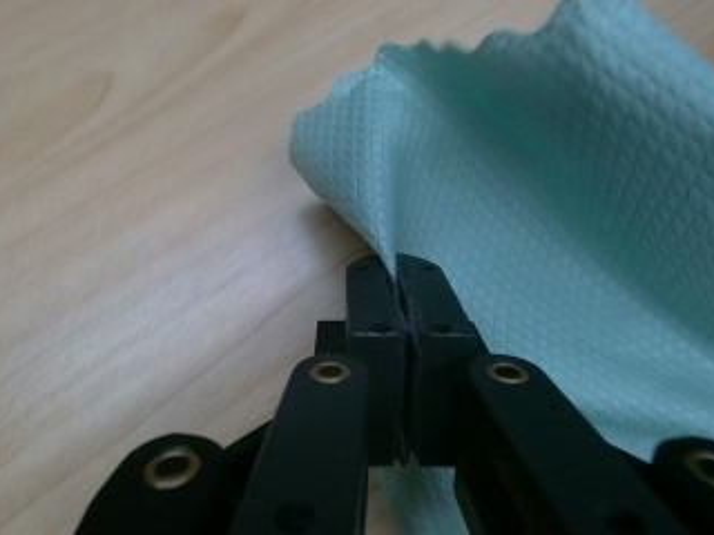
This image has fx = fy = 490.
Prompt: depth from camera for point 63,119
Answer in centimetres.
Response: 14.9

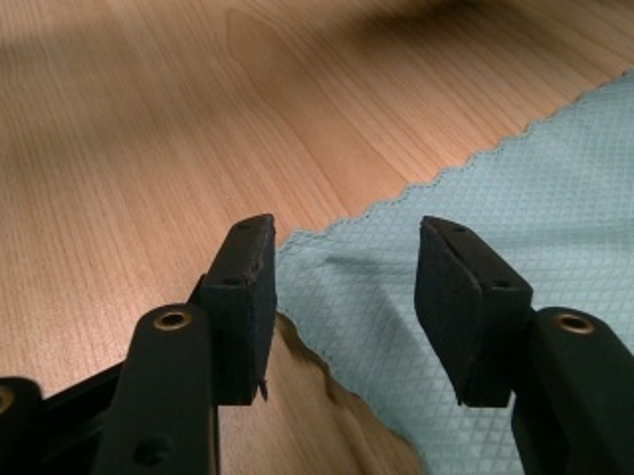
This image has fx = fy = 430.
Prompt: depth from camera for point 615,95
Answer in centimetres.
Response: 16.4

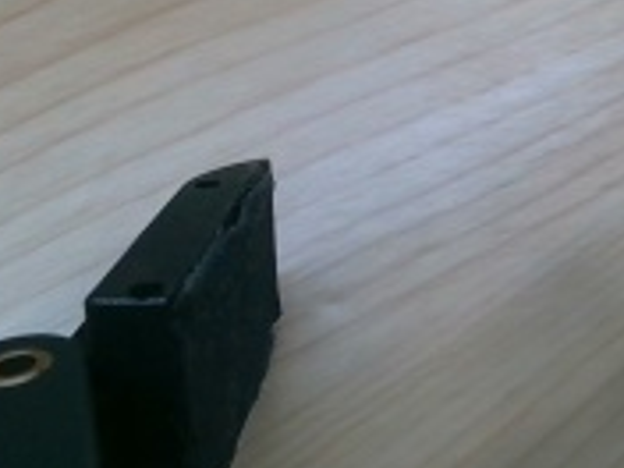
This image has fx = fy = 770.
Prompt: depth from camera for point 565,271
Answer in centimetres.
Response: 11.4

